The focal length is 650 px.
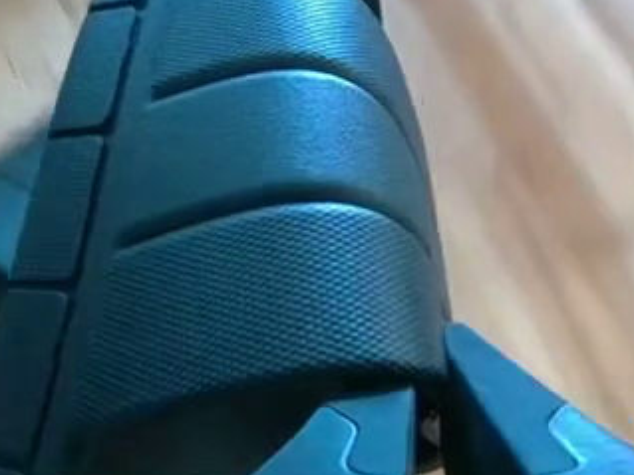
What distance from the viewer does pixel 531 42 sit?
32.6 cm

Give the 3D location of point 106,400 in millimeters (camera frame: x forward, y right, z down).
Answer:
(89, -28, 22)

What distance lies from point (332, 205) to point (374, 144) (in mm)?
17

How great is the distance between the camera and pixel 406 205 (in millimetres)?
104

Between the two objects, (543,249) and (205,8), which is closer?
(205,8)

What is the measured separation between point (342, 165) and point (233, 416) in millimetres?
40

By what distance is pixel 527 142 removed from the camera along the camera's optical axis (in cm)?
30.3

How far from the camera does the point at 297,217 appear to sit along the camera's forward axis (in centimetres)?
9.4

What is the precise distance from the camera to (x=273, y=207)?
0.095 m

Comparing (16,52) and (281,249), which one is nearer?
(281,249)

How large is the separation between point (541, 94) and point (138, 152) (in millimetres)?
258

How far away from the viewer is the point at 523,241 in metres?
0.283

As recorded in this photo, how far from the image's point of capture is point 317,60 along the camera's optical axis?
11.1 centimetres

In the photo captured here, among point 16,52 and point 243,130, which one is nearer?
point 243,130

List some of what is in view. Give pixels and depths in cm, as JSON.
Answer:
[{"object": "black slide", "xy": [249, 201], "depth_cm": 9.6}]

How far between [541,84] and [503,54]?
2.4 cm

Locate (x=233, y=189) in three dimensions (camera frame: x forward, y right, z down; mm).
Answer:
(97, -12, -7)

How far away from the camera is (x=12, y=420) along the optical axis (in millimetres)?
94
